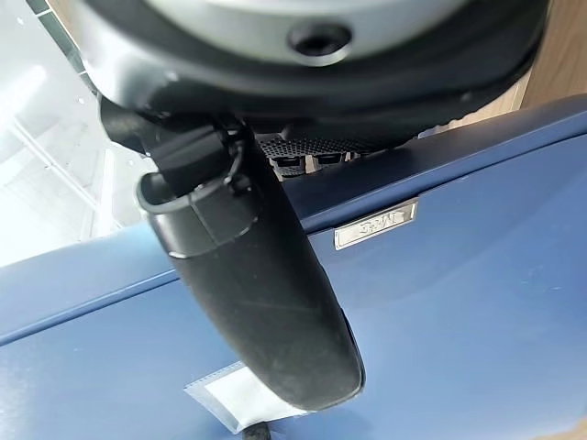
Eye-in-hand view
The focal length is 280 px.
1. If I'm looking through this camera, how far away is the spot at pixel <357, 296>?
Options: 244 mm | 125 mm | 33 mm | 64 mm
125 mm
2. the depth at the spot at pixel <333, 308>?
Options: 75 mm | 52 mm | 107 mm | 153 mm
75 mm
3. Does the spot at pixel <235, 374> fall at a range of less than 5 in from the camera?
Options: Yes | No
No
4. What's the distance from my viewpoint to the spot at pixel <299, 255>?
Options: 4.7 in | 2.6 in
2.6 in
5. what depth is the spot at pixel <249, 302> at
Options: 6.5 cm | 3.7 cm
6.5 cm
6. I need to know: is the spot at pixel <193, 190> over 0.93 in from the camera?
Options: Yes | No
Yes
